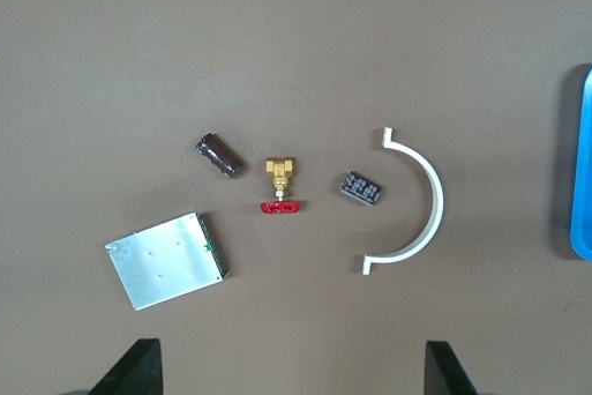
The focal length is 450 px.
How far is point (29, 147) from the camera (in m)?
0.60
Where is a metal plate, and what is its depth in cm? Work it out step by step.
Location: (164, 261)
Edge pixels: (120, 278), (211, 244)
Apparent size = sqrt((211 - 120)^2 + (278 - 244)^2) = 97 px
Real size ≈ 13.1 cm
Depth = focal length * real size / apparent size = 450 * 13.1 / 97 = 60.8 cm
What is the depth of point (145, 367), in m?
0.14
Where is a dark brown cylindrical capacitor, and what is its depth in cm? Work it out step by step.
Location: (210, 146)
Edge pixels: (202, 139), (238, 172)
Apparent size = sqrt((238 - 202)^2 + (172 - 139)^2) = 49 px
Real size ≈ 6.2 cm
Depth = focal length * real size / apparent size = 450 * 6.2 / 49 = 56.9 cm
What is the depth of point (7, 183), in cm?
61.2
